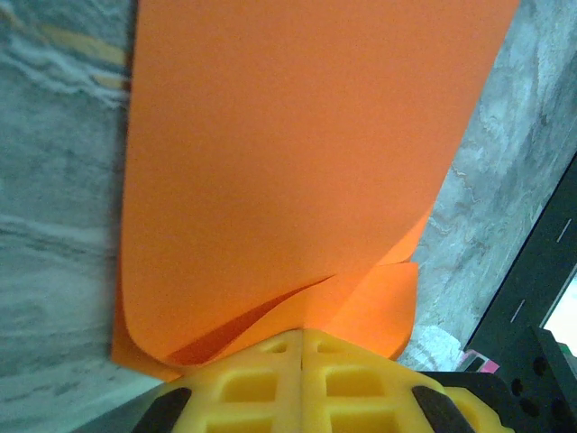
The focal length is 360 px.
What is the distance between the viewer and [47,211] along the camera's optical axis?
0.131 ft

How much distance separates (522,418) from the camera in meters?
0.112

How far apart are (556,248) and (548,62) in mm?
217

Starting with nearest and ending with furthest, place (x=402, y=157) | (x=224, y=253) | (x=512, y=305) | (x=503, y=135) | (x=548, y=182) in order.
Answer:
(x=224, y=253), (x=402, y=157), (x=503, y=135), (x=548, y=182), (x=512, y=305)

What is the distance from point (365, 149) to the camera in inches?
3.08

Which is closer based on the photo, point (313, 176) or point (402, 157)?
point (313, 176)

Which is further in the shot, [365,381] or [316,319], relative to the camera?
[316,319]

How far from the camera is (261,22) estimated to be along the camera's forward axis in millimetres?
49

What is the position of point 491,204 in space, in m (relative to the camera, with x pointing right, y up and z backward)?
(0.102, 0.006, -0.179)

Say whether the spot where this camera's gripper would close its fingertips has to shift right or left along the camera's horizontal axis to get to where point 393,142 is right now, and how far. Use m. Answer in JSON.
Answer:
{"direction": "right", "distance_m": 0.023}

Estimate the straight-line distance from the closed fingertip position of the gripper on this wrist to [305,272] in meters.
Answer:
0.025

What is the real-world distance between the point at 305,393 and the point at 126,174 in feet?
0.151

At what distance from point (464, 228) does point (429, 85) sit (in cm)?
9.7

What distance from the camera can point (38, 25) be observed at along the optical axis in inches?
1.30

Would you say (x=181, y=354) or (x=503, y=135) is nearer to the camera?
(x=181, y=354)

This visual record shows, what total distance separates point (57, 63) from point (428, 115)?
83 millimetres

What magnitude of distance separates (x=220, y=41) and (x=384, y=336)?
0.114m

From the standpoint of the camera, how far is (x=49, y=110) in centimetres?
3.6

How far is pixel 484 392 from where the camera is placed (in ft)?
0.387

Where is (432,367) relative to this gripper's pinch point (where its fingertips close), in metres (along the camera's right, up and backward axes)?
(0.099, -0.074, -0.161)

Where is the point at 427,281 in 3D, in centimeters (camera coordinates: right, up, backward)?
(6.0, -2.9, -15.6)

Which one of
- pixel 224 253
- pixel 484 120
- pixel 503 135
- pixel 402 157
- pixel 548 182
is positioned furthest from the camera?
pixel 548 182

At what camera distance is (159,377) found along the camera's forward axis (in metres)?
0.064

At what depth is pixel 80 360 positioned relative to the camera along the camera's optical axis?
5.1cm

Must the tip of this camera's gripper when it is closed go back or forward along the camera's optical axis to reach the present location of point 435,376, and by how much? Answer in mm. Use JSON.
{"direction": "forward", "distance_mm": 31}

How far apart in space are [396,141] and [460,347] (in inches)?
11.32

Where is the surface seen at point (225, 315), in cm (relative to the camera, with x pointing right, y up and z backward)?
(-1.3, -1.9, -6.9)
